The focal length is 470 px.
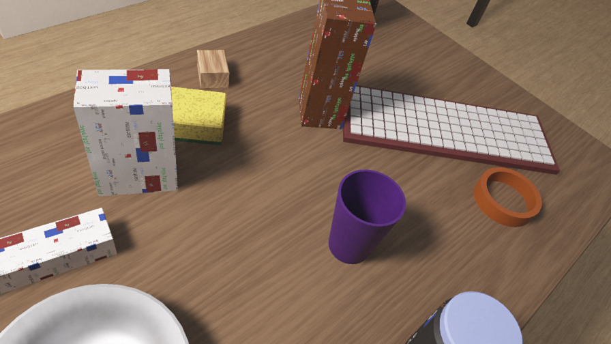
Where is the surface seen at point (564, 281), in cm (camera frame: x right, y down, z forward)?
(82.5, 34.9, 148.9)

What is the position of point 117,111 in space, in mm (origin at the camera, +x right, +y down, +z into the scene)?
(-198, -64, 492)

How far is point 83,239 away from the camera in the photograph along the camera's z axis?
0.51 metres

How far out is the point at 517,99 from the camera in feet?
2.89

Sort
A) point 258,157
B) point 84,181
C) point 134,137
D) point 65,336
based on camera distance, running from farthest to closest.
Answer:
point 258,157
point 84,181
point 134,137
point 65,336

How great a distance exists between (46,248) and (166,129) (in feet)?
0.59

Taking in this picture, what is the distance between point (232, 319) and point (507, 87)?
68.6 cm

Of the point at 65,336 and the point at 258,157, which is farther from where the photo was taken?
the point at 258,157

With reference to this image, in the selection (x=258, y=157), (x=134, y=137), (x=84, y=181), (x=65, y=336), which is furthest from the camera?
(x=258, y=157)

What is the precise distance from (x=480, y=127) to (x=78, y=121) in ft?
1.99

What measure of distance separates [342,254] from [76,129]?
0.41m

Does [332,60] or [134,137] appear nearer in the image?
[134,137]

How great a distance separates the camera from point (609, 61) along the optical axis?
241.6 cm

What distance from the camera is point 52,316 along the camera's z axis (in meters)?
0.46

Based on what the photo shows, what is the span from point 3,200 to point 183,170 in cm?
21.6

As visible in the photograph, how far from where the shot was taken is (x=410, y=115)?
0.77 metres

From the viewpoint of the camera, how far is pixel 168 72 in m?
0.53

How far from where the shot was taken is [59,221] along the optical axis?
52.3 cm

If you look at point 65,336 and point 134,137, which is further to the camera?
point 134,137

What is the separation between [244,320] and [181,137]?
280mm

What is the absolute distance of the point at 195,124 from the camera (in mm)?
648

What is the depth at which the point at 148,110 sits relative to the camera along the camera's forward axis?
0.50 m

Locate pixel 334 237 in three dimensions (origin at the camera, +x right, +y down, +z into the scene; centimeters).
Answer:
(3.5, 7.9, 57.0)
